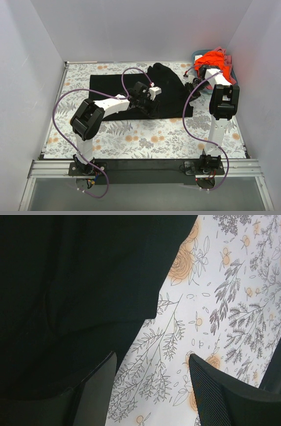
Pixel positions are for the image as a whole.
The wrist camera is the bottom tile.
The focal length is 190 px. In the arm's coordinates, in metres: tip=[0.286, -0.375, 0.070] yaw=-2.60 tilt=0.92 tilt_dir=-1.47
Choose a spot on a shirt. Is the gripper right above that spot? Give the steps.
Shirt: pixel (73, 288)
Going straight down, the gripper lands at: (132, 350)
Gap right in the picture ≈ -0.051 m
Gap up in the picture ≈ 0.053 m
Picture right, in the arm's axes = (cos(yaw), sin(yaw)) = (cos(-2.60), sin(-2.60)) = (-0.857, -0.516)
Picture up, in the arm's axes = (-sin(yaw), cos(yaw)) = (0.516, -0.857)
Move = gap right · picture right + gap up · picture up = -0.051 · (-0.857, -0.516) + 0.053 · (0.516, -0.857) = (0.071, -0.019) m
Goal = tip + move = (0.286, -0.375) + (0.071, -0.019) = (0.357, -0.394) m
Distance to move = √(0.071² + (-0.019)²) = 0.073 m
Lined up (within 0.02 m)? 0.073 ≥ 0.02, so no
